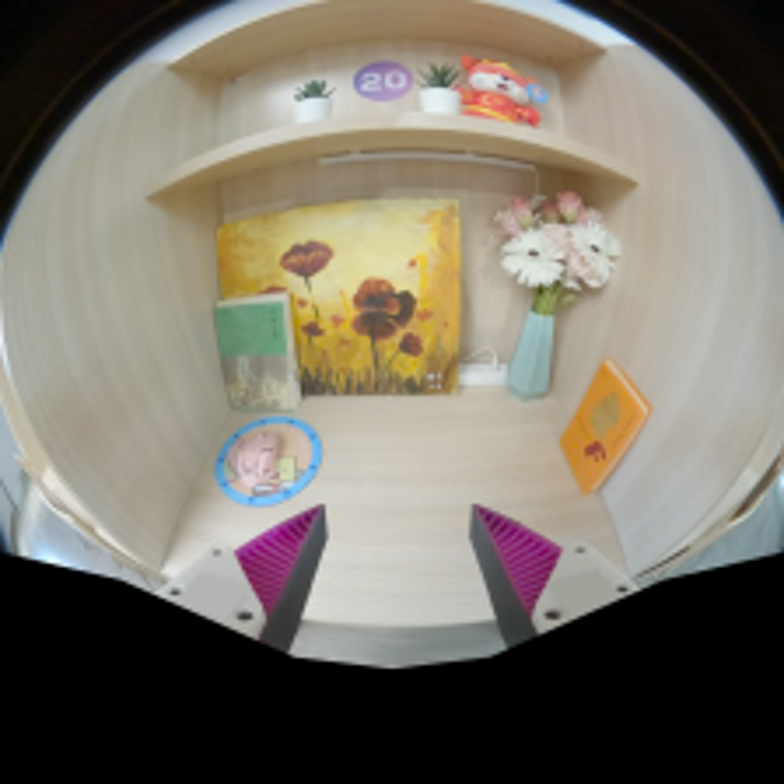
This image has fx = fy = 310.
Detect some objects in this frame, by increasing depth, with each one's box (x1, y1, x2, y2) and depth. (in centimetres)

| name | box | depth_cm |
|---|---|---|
| orange book | [560, 360, 651, 494] | 37.5 |
| pink and white flower bouquet | [494, 192, 620, 315] | 39.5 |
| round blue coaster | [214, 416, 322, 508] | 49.1 |
| poppy flower painting | [217, 200, 462, 396] | 54.8 |
| light blue vase | [508, 312, 553, 399] | 55.4 |
| green and gray book | [214, 294, 301, 410] | 57.4 |
| white power strip | [458, 364, 508, 385] | 66.7 |

